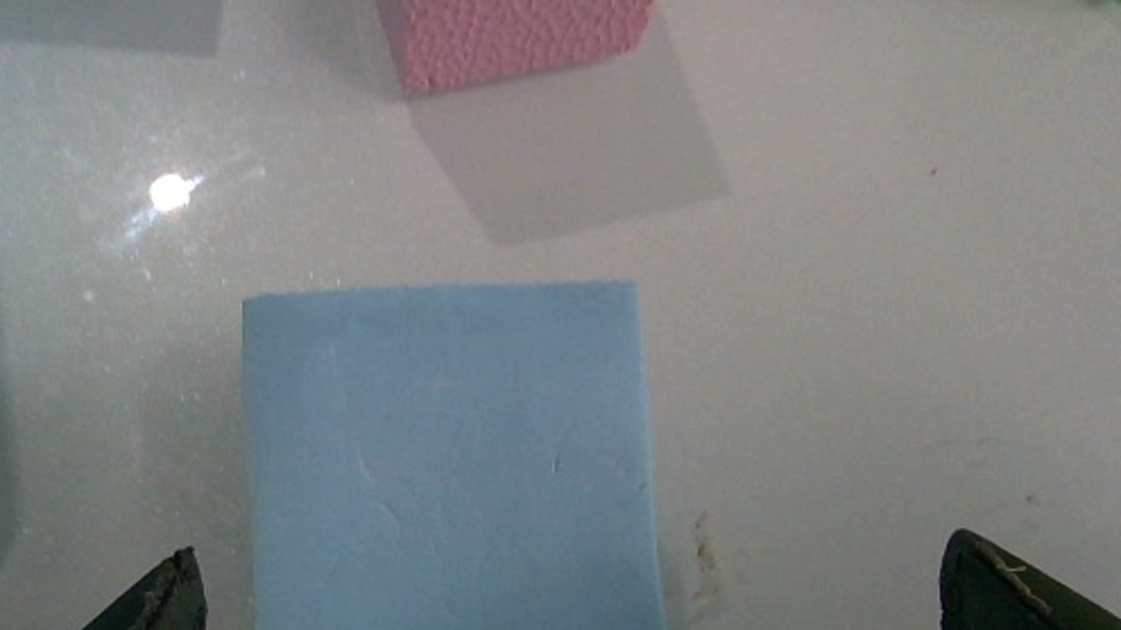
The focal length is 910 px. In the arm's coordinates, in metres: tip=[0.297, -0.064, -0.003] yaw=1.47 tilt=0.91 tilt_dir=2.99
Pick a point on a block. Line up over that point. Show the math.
Block: at (454, 499)
Going straight down, the gripper lands at: (517, 568)
Gap right in the image: about -0.008 m
Gap up in the image: about 0.008 m
Image right, in the arm's axes = (cos(yaw), sin(yaw)) = (cos(1.47), sin(1.47)) = (0.101, 0.995)
Image up, in the arm's axes = (-sin(yaw), cos(yaw)) = (-0.995, 0.101)
Move = gap right * image right + gap up * image up = -0.008 * (0.101, 0.995) + 0.008 * (-0.995, 0.101) = (-0.009, -0.007) m
New position = tip + move = (0.297, -0.064) + (-0.009, -0.007) = (0.288, -0.071) m
Length of the move = sqrt((-0.009)^2 + (-0.007)^2) = 0.011 m
Lined up to begin with (within 0.02 m)? 0.011 < 0.02, so yes
